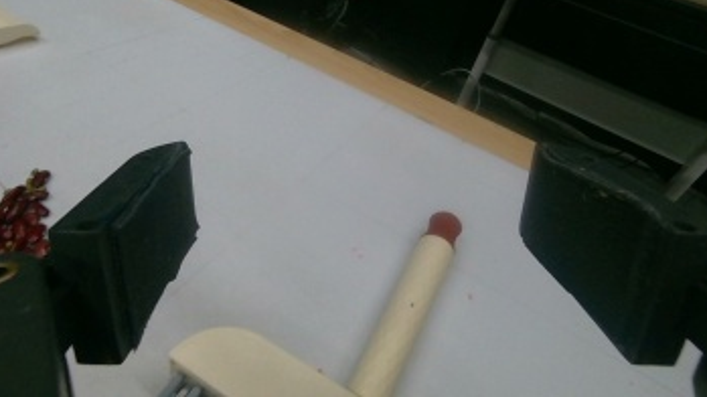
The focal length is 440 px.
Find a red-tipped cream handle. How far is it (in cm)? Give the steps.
Position in the image: (400, 325)
Edges: (392, 298), (425, 313)
Apparent size = √((425 - 392)² + (313 - 298)²) = 36 px
Actual size ≈ 1.9 cm
Distance from the camera = focal length · actual size / apparent size = 440 · 1.9 / 36 = 23.2 cm
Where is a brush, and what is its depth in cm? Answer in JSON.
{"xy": [229, 363], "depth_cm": 18.8}
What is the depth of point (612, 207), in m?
0.07
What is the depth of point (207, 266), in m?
0.25
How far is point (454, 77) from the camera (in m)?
1.74
